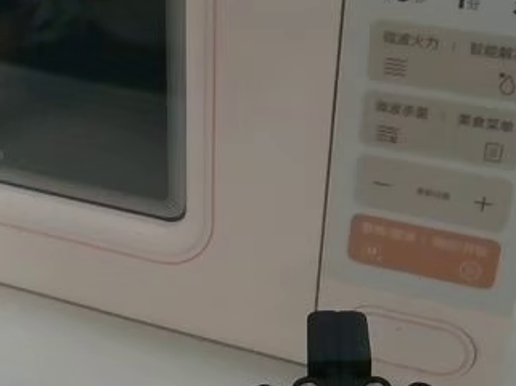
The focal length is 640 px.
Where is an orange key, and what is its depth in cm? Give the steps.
Location: (430, 253)
Endpoints: (349, 235), (497, 267)
Apparent size = √((497 − 349)² + (267 − 235)²) = 151 px
True size ≈ 5.8 cm
Depth = focal length × true size ÷ apparent size = 640 × 5.8 ÷ 151 = 24.6 cm
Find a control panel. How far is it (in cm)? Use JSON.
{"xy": [458, 65], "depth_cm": 22.0}
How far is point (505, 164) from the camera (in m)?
0.228
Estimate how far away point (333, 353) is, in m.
0.154
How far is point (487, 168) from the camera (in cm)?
23.0
